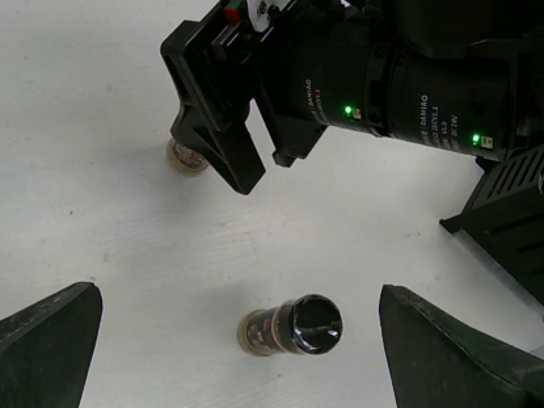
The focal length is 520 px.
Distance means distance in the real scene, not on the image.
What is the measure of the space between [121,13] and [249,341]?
0.316 meters

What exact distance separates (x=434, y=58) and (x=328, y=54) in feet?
0.156

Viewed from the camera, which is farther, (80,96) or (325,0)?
(80,96)

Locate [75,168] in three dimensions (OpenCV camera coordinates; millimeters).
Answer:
(-161, -29, 418)

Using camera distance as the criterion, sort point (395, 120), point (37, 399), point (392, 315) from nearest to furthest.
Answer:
point (37, 399) → point (392, 315) → point (395, 120)

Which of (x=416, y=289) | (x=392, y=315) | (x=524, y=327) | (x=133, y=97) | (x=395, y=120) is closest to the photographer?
(x=392, y=315)

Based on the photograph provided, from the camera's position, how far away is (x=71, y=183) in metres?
0.413

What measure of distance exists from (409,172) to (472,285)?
13.7 centimetres

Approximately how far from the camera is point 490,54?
0.186m

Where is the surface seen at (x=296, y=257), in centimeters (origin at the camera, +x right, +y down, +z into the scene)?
(2.3, 5.0, 47.3)

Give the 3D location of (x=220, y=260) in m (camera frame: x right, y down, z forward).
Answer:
(-0.044, 0.049, 0.444)

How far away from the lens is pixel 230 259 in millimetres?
447

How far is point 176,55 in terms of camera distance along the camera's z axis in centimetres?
22.9

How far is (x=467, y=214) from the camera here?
52.5 centimetres

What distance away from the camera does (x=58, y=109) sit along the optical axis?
42.6cm

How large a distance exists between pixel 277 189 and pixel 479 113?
0.294 metres

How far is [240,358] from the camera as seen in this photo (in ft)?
1.391

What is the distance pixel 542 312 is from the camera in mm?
574

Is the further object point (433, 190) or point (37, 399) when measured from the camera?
point (433, 190)

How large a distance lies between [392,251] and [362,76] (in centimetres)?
32.1

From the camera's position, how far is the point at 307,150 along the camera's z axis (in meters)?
0.290

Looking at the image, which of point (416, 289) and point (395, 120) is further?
point (416, 289)

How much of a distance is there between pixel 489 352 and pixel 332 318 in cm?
26.3
